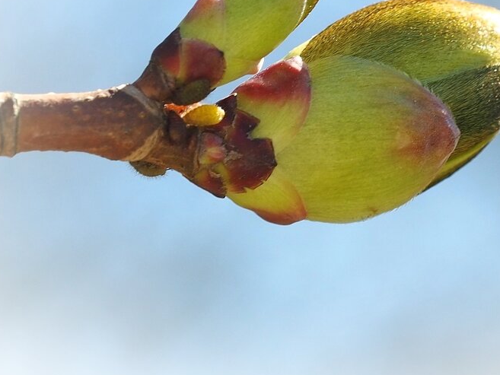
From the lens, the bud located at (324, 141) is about 6.5cm away.
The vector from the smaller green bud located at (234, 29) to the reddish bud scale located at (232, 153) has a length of 0.6cm.
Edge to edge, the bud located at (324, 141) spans 0.9cm.
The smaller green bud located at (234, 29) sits 6.4cm from the camera.
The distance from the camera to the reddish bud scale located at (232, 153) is 6.4cm.
